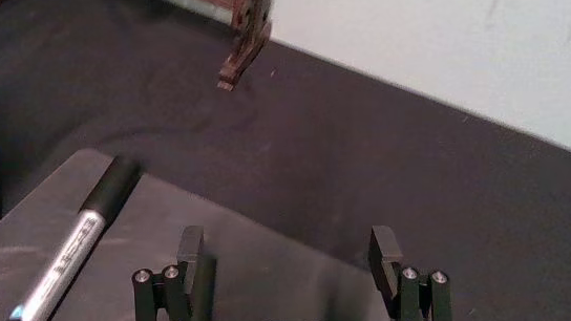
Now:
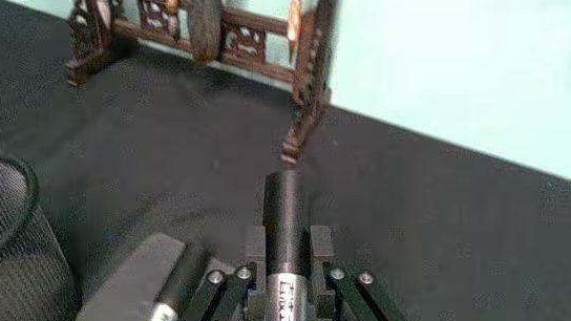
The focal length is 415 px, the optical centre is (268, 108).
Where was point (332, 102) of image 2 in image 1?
[272, 35]
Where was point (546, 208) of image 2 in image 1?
[460, 139]
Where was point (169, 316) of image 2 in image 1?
[95, 221]
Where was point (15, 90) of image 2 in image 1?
out of view
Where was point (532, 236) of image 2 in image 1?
[446, 163]
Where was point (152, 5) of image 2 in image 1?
out of view
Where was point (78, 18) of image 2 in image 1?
out of view
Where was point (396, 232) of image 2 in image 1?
[324, 155]
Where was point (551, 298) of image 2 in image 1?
[455, 213]
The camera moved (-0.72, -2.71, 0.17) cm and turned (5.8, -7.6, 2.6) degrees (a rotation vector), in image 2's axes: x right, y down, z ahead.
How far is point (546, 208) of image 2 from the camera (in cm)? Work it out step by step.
Same point in image 1: (460, 139)
Lens distortion: small
Without the rotation = (460, 139) rotated by (-5.8, 7.6, -2.6) degrees = (537, 175)
Shift in y = 175 - 208 = -33 px
Pixels from centre = 175 - 108 = 67 px
Depth = (focal length * move down - pixels from centre * move ahead) / shift = (415 * (-2.71) - 67 * 0.17) / (-33) = (-1124.65 - 11.39) / (-33) = -1136.04 / (-33) = 34.4 cm
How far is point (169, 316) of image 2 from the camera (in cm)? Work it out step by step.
Same point in image 1: (95, 221)
Lens distortion: small
Without the rotation = (95, 221) rotated by (-5.8, 7.6, -2.6) degrees = (158, 268)
Shift in y = 268 - 316 = -48 px
Pixels from centre = 268 - 108 = 160 px
Depth = (focal length * move down - pixels from centre * move ahead) / shift = (415 * (-2.71) - 160 * 0.17) / (-48) = (-1124.65 - 27.2) / (-48) = -1151.85 / (-48) = 24.0 cm
